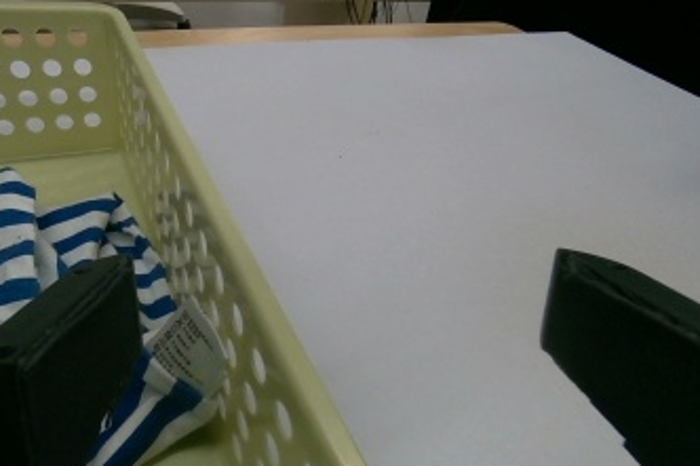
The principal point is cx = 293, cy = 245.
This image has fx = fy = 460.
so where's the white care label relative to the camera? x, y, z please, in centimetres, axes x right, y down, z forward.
(-3.6, 3.2, 14.9)

